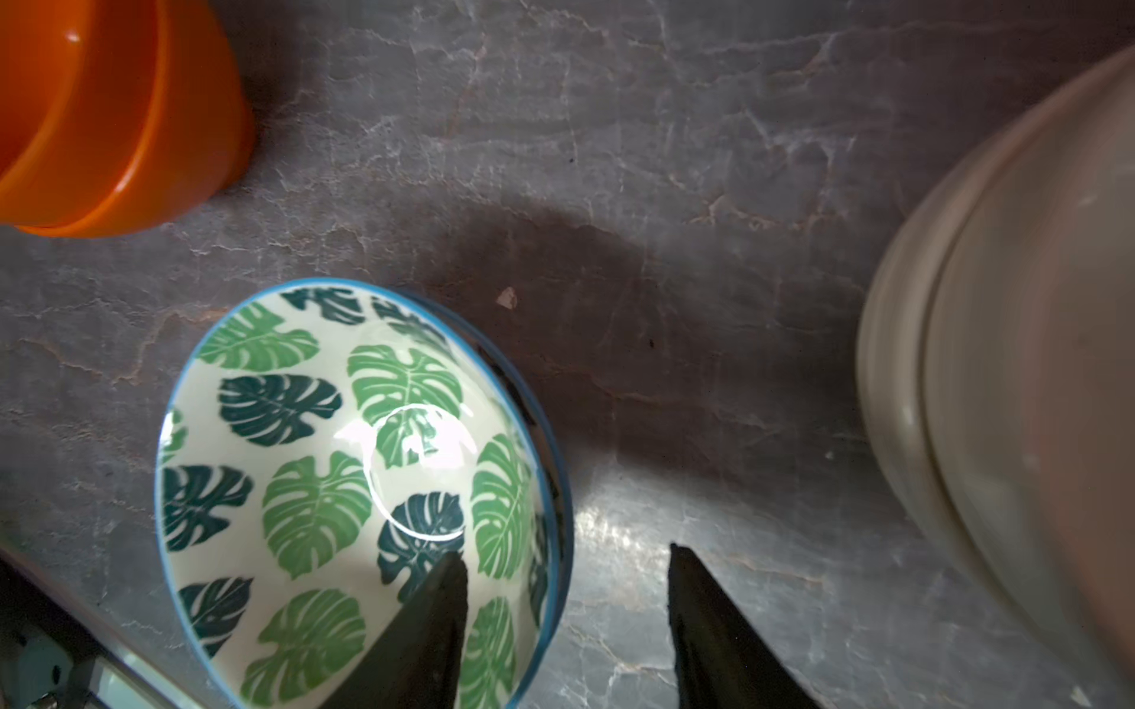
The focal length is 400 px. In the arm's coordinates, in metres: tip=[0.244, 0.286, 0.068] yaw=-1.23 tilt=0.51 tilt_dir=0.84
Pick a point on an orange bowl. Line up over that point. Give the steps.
Orange bowl: pixel (100, 87)
Where the gripper would land: (561, 574)
Offset right in the picture ≈ -0.134 m
Offset up in the picture ≈ 0.118 m
Picture right, in the arm's axes = (cos(yaw), sin(yaw)) = (cos(-1.23), sin(-1.23)) = (0.334, -0.942)
Picture up, in the arm's axes = (-sin(yaw), cos(yaw)) = (0.942, 0.334)
Move = offset right × picture right + offset up × picture up = -0.134 × (0.334, -0.942) + 0.118 × (0.942, 0.334) = (0.066, 0.166) m
New position = tip + move = (0.244, 0.286) + (0.066, 0.166) = (0.310, 0.452) m
Distance to move = √(0.066² + 0.166²) = 0.179 m
Lined up before moving (within 0.02 m)? 0.179 ≥ 0.02, so no
